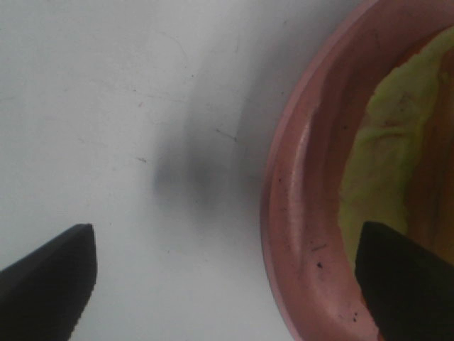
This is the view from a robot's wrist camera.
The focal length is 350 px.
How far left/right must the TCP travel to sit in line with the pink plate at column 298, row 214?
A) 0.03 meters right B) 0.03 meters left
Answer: A) 0.03 meters right
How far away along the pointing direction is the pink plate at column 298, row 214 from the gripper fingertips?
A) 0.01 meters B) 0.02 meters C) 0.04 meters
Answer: C) 0.04 meters
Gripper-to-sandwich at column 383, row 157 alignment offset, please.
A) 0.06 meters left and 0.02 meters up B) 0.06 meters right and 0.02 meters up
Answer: B) 0.06 meters right and 0.02 meters up
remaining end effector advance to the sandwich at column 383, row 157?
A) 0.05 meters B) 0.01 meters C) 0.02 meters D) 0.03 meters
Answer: D) 0.03 meters
